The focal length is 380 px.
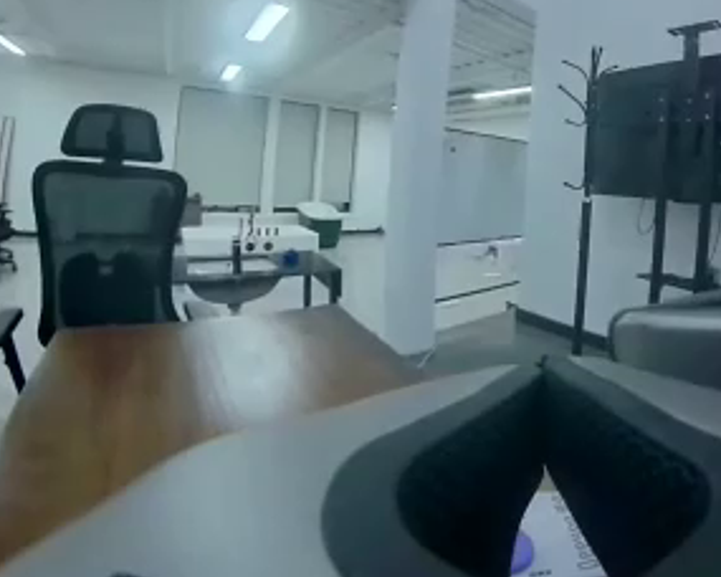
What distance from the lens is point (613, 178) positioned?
1507 millimetres

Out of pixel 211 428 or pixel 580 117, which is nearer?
pixel 211 428

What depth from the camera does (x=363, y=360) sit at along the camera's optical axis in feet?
2.30

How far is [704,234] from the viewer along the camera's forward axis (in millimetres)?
1043

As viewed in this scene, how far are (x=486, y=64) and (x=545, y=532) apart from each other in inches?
188.30

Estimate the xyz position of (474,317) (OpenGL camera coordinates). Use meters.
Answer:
(0.835, -0.244, -2.899)

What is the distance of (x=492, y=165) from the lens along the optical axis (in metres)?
2.80

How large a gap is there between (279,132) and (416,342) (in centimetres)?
442.2

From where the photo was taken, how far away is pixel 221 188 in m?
5.78

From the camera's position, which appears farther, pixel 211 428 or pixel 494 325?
pixel 494 325

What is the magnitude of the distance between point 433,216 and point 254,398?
67.61 inches

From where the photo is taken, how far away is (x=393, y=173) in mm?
2158

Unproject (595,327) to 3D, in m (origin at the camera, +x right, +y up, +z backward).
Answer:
(1.330, -0.302, -2.003)

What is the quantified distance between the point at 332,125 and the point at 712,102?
17.943ft

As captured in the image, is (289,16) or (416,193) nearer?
(416,193)

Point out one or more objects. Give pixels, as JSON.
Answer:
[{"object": "pack", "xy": [555, 545]}]

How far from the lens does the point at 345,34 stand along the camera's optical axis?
3.57m

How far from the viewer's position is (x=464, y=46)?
3.52 m
